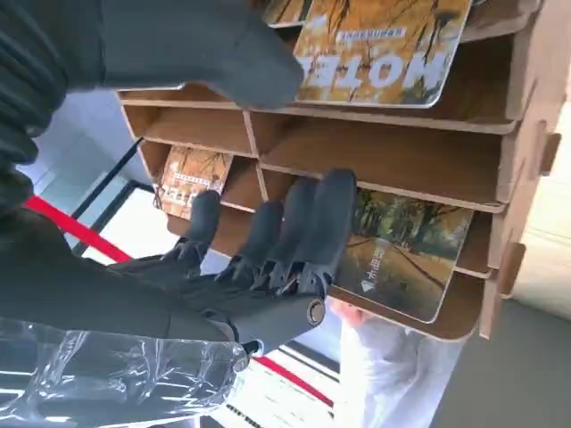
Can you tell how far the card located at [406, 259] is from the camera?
It's roughly 15.4 cm from the lens.
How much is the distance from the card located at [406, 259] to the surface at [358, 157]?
Close to 4.7 cm.
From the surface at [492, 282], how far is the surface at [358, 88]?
About 8.8 cm, straight-line.
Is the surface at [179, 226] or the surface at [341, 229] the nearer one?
The surface at [341, 229], it seems.
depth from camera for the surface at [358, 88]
Roughly 12.8 cm.
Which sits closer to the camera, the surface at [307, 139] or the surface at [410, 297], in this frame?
The surface at [410, 297], I think.
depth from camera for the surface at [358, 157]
16.4 cm, roughly.
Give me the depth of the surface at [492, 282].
I'd say 14.4 cm.
